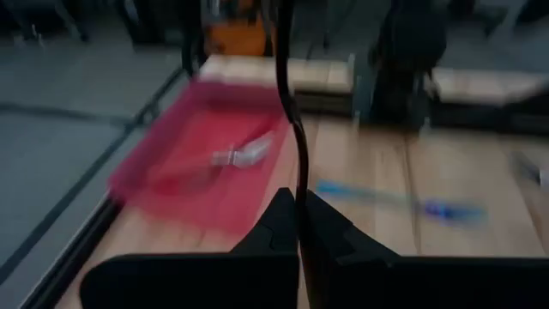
Q1. How far does the camera sit from the point at (135,16), in cm?
A1. 246.0 centimeters

Q2. How far does the camera sit from the point at (536,148), in cm?
A2. 41.4 centimeters

Q3. How far does the camera sit from the point at (395,112), in cm?
A3. 45.0 centimeters

Q4. How far does the camera sit from the point at (405,181), in cm?
A4. 39.2 centimeters

Q5. How far does the camera sit from the point at (537,218), in cm?
A5. 34.0 centimeters

